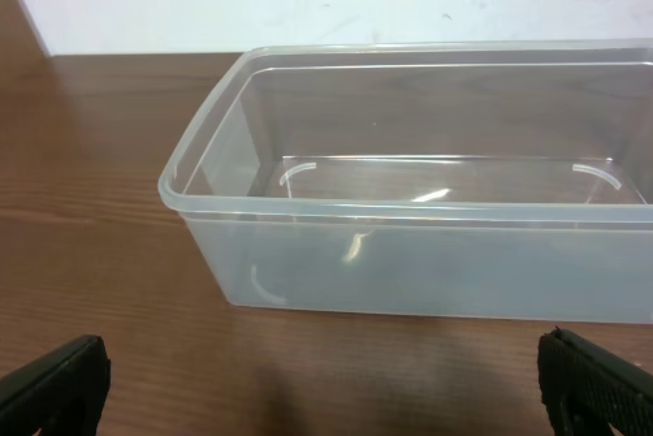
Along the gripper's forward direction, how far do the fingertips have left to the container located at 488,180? 25.4cm.
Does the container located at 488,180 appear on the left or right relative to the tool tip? Right.
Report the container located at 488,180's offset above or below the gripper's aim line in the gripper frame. Down: 6.6cm.
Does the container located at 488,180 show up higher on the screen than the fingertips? Yes.
